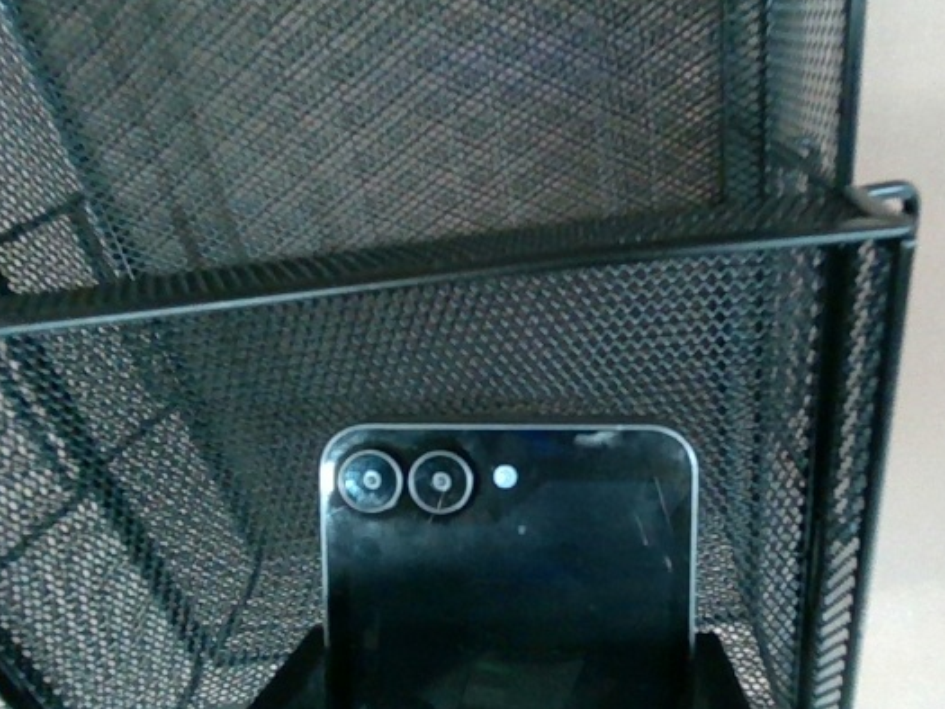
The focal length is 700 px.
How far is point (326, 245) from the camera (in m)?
0.272
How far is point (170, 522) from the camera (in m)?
0.287
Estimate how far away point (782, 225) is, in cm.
12.1
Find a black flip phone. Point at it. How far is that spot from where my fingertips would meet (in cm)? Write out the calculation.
Where the fingertips would meet: at (519, 657), depth ≈ 16.4 cm
Black flip phone: at (508, 562), depth ≈ 14.4 cm
Ahead = object depth - fingertip depth = 14.4 - 16.4 = -2.0 cm
Right of the fingertips ≈ -0.1 cm
Down from the fingertips ≈ -2.7 cm
Distance = √(ahead² + right² + down²) = √((-2.0)² + (-0.1)² + (-2.7)²) = 3.4 cm
